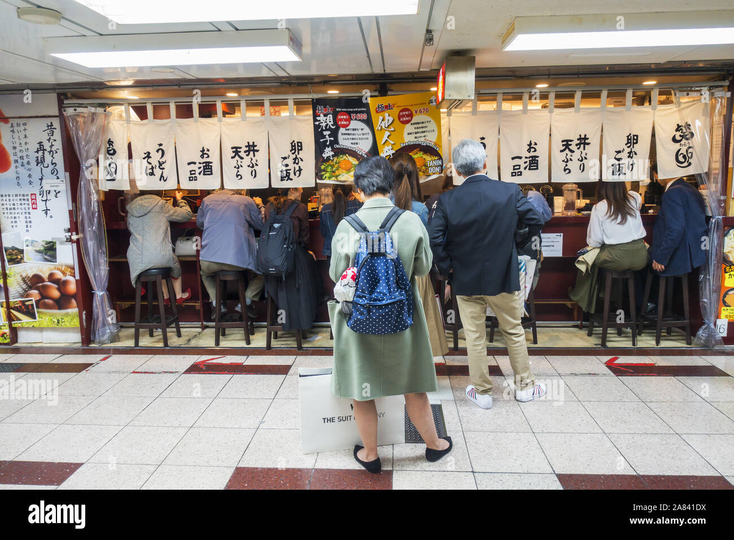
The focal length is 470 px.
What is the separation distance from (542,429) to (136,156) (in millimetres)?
5556

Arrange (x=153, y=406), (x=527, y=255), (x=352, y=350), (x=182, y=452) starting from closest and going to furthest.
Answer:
(x=352, y=350)
(x=182, y=452)
(x=153, y=406)
(x=527, y=255)

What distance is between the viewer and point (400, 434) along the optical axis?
354 centimetres

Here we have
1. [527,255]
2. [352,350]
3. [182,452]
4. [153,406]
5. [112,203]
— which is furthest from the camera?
[112,203]

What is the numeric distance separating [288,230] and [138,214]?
1997 mm

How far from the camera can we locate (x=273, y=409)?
4.20 meters

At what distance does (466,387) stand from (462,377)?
0.31 m

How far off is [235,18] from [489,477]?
371 cm

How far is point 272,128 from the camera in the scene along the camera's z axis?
5.86 meters

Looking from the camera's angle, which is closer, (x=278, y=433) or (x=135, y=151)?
(x=278, y=433)

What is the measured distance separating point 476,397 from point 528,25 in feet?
10.4

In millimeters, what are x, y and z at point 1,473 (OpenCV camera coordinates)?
(-2555, 1419, 3311)

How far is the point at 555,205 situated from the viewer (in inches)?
261

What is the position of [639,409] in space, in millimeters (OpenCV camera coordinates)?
(2325, 1186, 4035)

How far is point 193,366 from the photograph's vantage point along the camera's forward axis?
17.3 ft

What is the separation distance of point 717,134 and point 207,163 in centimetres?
608

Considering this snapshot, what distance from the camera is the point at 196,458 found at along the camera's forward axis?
3.42 metres

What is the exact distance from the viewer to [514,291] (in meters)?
3.95

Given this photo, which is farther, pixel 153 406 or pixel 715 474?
pixel 153 406

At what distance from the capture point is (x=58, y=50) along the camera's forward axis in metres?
4.08

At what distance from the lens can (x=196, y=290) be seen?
22.3ft

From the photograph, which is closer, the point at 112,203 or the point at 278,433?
the point at 278,433

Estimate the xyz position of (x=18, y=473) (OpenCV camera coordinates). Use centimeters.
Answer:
(-243, 142, 330)
